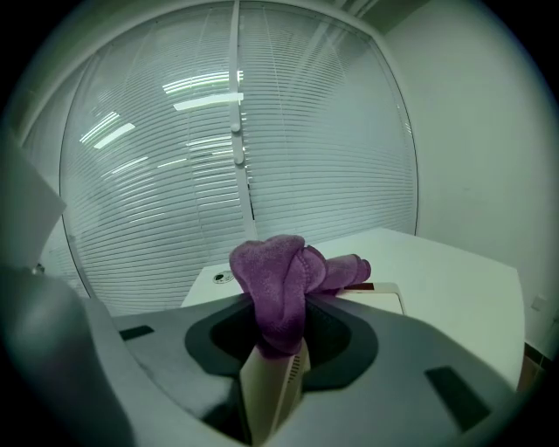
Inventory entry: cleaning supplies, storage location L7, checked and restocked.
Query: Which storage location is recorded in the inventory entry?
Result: L7
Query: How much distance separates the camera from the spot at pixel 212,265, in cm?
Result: I'd estimate 41.4 centimeters.
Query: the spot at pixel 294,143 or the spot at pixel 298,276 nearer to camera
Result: The spot at pixel 298,276 is nearer the lens.
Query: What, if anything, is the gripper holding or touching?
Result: A purple cloth
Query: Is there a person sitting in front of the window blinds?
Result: No, nobody is visible in front of the blinds.
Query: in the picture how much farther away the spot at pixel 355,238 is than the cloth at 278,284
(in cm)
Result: About 44.3 centimeters further away.
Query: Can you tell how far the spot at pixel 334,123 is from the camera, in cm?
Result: 46.2 centimeters, roughly.
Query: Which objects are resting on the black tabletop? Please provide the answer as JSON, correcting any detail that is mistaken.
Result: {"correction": "The tabletop is white, not black.", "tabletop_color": "white"}
